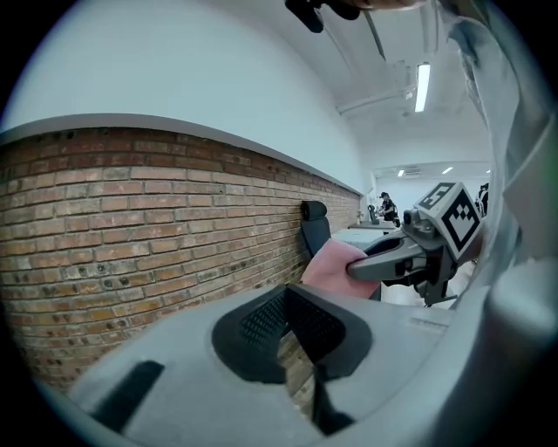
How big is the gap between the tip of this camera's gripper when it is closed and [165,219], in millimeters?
584

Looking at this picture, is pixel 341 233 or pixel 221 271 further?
pixel 341 233

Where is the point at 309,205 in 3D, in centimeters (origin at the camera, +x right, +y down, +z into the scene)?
(20.8, -13.2, 96.6)

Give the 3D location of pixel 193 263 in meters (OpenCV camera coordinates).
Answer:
(-0.395, 0.181, 0.518)

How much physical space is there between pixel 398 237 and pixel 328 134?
1573 millimetres

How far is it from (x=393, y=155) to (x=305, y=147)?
10.902 ft

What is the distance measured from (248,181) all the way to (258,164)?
14.3 centimetres

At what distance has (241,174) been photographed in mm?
696

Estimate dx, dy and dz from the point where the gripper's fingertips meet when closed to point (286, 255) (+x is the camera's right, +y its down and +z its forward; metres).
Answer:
(0.031, 0.190, 0.870)

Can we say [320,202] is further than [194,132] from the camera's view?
Yes

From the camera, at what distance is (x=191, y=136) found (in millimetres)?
480

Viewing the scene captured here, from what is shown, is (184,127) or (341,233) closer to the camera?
(184,127)

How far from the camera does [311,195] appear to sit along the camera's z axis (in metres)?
1.25

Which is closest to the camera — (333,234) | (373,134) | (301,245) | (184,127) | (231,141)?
(184,127)

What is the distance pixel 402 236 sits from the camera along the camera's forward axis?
16.0 cm

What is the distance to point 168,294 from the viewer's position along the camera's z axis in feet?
1.39

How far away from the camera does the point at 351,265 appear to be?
0.17 metres

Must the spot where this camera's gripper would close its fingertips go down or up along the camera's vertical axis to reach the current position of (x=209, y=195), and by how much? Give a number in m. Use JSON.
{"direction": "up", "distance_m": 0.183}

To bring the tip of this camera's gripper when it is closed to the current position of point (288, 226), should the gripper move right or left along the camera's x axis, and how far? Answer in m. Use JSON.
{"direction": "right", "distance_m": 0.044}

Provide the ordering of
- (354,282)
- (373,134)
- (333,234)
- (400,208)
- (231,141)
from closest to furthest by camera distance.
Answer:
(354,282) → (231,141) → (333,234) → (373,134) → (400,208)

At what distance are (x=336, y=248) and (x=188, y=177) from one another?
0.63 m

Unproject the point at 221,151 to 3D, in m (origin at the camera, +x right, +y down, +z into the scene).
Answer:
(-0.310, -0.376, 0.605)

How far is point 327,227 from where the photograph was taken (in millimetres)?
1248

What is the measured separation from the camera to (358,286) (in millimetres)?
167

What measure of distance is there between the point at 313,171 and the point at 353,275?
3.707ft

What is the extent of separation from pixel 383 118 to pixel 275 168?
3.38m

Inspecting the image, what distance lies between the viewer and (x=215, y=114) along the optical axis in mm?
427
